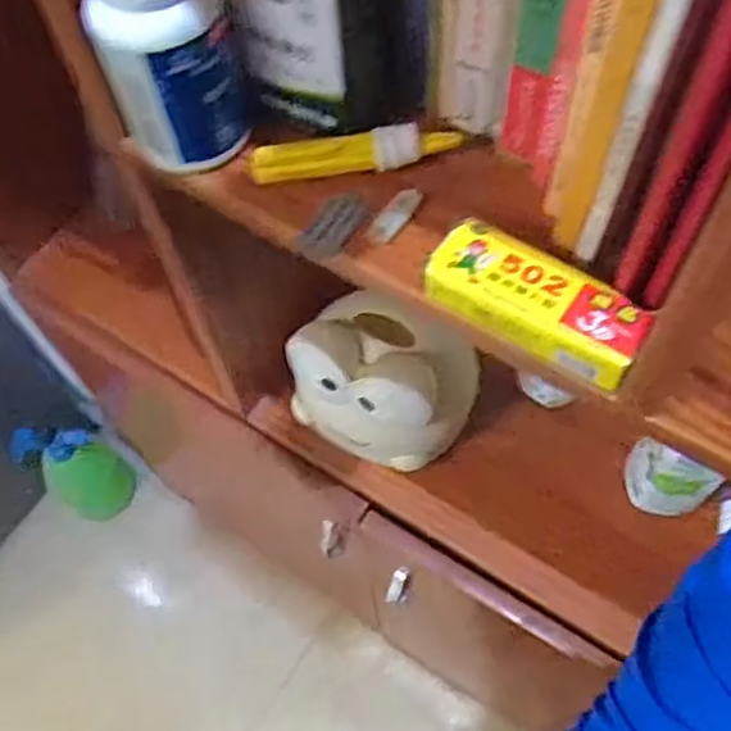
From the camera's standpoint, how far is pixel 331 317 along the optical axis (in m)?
0.691

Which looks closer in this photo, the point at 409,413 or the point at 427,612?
the point at 409,413

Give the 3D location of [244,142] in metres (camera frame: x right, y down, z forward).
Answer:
(-0.066, -0.120, 0.419)

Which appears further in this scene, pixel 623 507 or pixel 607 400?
pixel 623 507

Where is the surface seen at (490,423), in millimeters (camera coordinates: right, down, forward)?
(121, 56, 748)

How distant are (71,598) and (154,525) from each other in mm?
200

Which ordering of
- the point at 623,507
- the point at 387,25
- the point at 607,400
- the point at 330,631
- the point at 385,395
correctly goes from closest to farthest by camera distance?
the point at 607,400 → the point at 387,25 → the point at 385,395 → the point at 623,507 → the point at 330,631

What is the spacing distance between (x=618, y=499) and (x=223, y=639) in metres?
0.909

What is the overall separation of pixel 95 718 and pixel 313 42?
133.1 cm

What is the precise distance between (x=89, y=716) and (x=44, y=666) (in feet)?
0.404

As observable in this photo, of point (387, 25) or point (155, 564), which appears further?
point (155, 564)

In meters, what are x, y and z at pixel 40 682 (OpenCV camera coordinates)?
(-0.581, 0.567, 1.383)

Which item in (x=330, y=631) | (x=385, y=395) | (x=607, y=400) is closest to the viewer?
(x=607, y=400)

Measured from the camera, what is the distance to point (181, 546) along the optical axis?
4.721ft

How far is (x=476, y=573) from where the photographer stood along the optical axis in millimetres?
711

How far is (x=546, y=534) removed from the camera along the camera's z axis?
746mm

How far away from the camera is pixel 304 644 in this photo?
4.456 ft

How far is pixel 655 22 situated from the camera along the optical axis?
25.9cm

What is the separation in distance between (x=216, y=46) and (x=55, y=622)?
4.341 ft

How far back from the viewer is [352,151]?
0.407 m

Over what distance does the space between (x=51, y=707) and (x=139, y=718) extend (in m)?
0.154

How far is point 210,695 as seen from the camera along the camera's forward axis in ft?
4.472

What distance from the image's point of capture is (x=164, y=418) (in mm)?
1383
